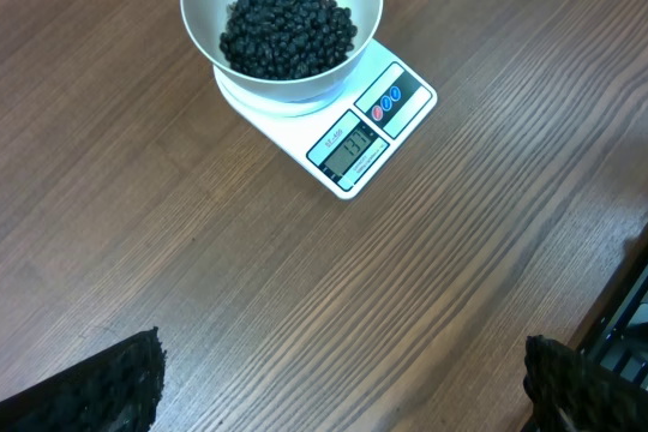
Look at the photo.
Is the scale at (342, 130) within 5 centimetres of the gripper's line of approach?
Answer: Yes.
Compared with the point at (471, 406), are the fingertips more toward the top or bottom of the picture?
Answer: Top.
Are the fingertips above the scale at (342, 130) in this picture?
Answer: No.
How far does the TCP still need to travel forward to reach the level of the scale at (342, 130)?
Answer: Approximately 12.3 inches.
